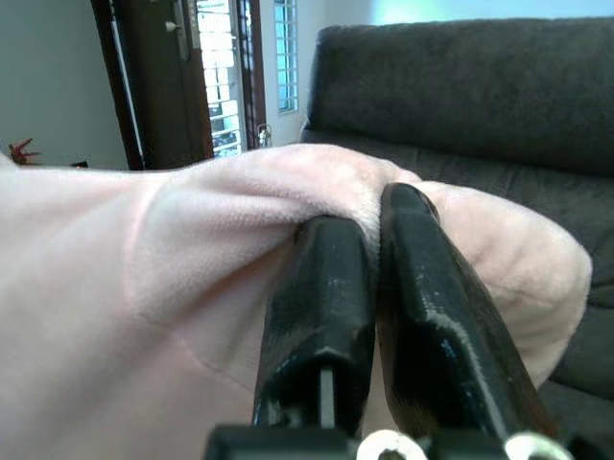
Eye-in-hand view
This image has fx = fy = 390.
Input: Point (x=334, y=35) nearer to the lens than point (x=216, y=246)? True or false?
Output: False.
Input: Point (x=48, y=390) nearer to the lens than point (x=517, y=184)? True or false?
Output: True.
Input: Point (x=91, y=384) nearer to the lens than point (x=566, y=183)? True or false?
Output: True.
Input: Point (x=95, y=268) — depth? [cm] Number only.
Output: 9.5
